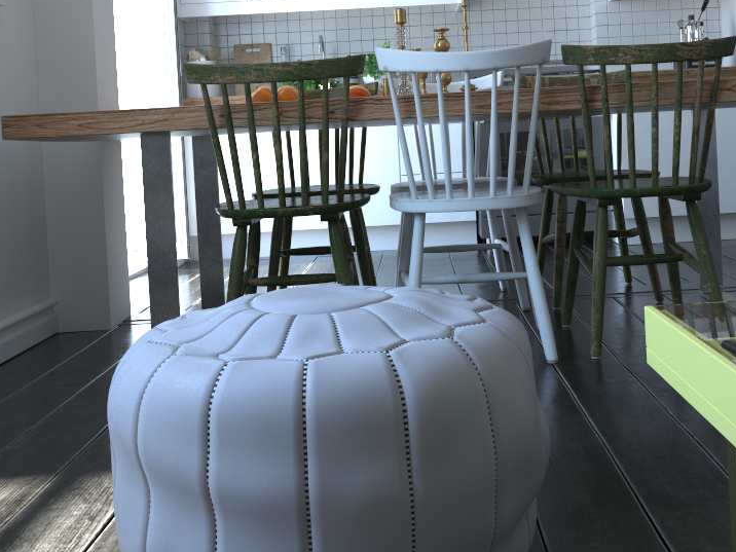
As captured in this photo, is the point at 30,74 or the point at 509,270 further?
the point at 509,270

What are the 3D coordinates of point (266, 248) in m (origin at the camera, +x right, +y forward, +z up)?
(-0.55, 4.99, 0.16)

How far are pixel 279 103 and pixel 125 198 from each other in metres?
11.3

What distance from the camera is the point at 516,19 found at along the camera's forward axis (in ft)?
16.9

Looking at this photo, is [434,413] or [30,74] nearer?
[434,413]

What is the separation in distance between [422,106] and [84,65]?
1372 mm

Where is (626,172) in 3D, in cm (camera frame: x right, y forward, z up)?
(91, 314, 36)

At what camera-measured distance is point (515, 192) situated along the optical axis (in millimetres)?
2418

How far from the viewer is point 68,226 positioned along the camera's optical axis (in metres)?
3.18

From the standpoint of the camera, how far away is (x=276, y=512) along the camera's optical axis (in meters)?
1.06

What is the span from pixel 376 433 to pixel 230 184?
396 cm

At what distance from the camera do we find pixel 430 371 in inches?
42.7

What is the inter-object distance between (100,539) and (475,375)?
0.74 meters

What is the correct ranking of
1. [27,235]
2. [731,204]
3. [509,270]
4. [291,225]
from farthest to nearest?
[731,204] > [509,270] > [291,225] > [27,235]

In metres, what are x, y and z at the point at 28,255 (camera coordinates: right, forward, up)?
(-1.10, 3.04, 0.07)

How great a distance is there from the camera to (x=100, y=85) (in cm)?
313

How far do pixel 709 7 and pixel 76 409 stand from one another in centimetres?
421

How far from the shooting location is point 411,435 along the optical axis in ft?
3.49

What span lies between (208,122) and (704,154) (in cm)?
132

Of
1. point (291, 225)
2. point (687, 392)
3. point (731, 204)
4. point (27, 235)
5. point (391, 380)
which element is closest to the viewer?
point (687, 392)

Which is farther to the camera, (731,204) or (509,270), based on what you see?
(731,204)

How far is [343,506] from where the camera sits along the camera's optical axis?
3.45 feet

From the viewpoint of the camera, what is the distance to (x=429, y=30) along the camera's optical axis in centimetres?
520
